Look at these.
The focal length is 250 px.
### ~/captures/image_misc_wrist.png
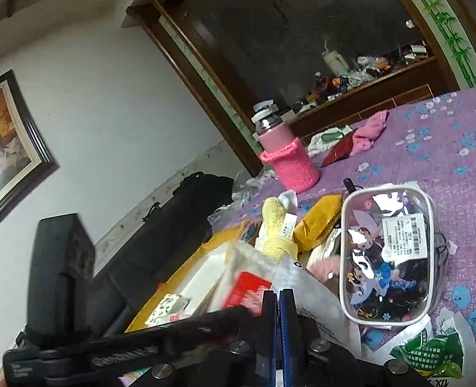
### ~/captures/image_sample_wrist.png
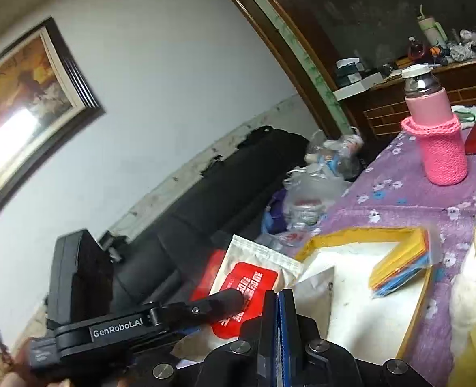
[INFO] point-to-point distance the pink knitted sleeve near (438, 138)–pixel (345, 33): 128cm
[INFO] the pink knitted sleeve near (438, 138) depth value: 28cm
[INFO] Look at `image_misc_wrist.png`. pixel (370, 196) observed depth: 18cm
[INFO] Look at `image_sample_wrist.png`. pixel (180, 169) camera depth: 137cm
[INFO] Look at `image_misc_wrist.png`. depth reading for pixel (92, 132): 146cm
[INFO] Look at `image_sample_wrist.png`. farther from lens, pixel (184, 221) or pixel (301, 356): pixel (184, 221)
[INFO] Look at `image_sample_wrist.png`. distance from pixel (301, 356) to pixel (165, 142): 139cm
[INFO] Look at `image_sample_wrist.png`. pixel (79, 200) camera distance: 113cm
